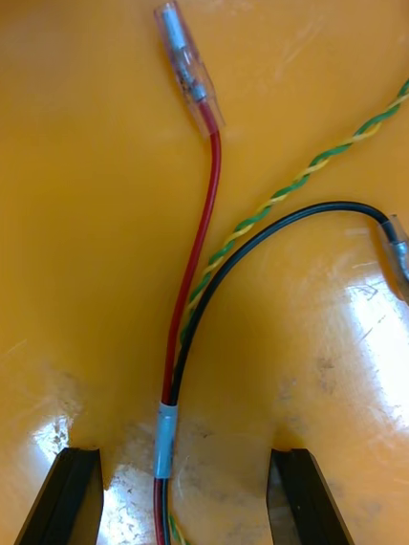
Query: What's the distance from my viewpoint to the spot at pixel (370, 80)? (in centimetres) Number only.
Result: 7.6
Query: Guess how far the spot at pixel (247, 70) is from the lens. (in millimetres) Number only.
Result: 75
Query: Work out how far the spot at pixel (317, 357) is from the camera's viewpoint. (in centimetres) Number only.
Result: 9.2
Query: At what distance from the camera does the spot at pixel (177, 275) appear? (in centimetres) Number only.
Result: 8.6
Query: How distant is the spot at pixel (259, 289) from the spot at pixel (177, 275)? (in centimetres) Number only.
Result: 1.9
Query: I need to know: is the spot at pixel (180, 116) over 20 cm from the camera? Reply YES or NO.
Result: NO
